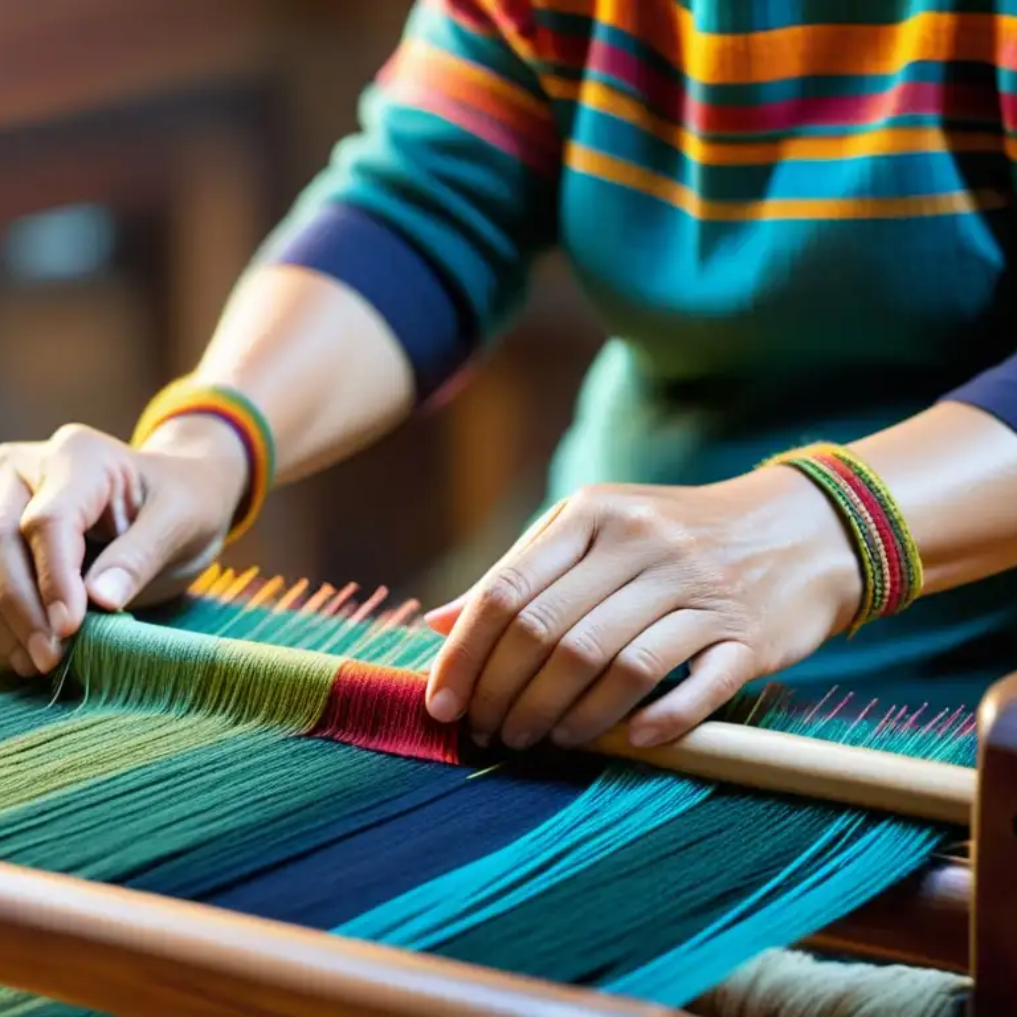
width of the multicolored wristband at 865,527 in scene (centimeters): 1.8
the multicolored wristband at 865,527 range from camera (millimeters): 878
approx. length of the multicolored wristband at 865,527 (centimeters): 6.0
